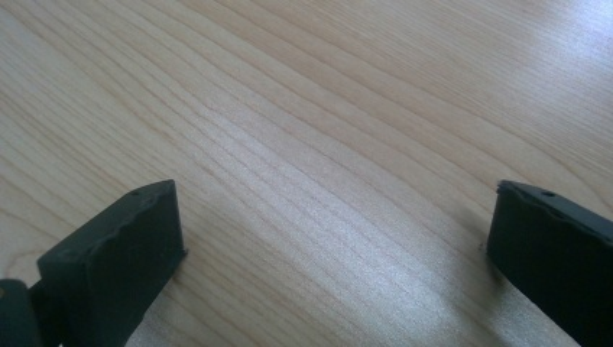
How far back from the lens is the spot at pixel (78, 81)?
0.126 m.
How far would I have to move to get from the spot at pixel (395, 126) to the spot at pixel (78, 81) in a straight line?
0.126 m.
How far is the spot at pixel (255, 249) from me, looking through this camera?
0.096 m.
